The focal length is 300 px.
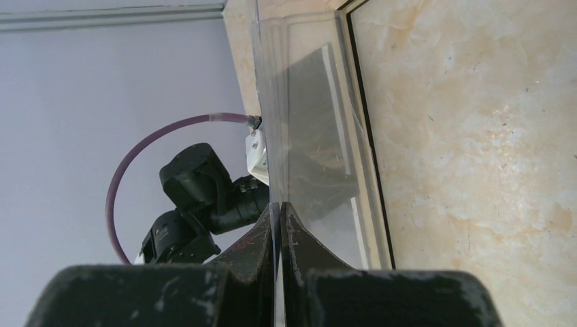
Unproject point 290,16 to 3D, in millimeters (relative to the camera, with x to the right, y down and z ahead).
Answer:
(3, -181, 354)

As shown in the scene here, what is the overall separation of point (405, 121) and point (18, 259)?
2.807ft

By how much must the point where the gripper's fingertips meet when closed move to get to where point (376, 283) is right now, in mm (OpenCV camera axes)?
(14, -7, -117)

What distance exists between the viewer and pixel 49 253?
0.682 metres

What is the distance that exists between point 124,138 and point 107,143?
41mm

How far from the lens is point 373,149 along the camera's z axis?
1.216ft

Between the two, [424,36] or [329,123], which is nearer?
[424,36]

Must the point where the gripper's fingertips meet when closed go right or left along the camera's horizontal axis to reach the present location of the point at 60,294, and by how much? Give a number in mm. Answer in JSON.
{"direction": "left", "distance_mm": 21}

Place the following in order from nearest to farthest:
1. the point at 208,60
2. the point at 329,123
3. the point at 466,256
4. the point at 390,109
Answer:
the point at 466,256
the point at 390,109
the point at 329,123
the point at 208,60

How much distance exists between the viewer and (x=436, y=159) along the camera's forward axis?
28.9 cm

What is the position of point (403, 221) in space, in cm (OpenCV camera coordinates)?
(13.9, 6.7, 35.5)

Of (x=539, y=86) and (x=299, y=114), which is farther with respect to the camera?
(x=299, y=114)

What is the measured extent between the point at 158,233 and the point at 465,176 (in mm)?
345

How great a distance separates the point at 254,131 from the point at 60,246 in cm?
66.8

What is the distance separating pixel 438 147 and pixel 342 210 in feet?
0.489

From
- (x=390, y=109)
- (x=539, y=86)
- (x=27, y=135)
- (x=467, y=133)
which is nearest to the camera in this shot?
(x=539, y=86)

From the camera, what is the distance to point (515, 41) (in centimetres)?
20.5

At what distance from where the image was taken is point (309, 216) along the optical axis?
0.373 meters

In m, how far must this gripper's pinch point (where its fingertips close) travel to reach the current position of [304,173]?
0.205

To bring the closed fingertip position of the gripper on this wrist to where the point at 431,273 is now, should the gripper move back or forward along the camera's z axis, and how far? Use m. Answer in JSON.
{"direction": "back", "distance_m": 0.116}

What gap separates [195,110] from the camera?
0.801 m

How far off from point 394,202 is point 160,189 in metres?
0.626

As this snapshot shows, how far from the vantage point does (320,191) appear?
14.46 inches

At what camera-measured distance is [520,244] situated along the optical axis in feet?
0.777

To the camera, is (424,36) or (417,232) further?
(417,232)

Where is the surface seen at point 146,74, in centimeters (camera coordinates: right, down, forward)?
(-36.4, -23.3, 74.8)

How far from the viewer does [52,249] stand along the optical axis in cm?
68.3
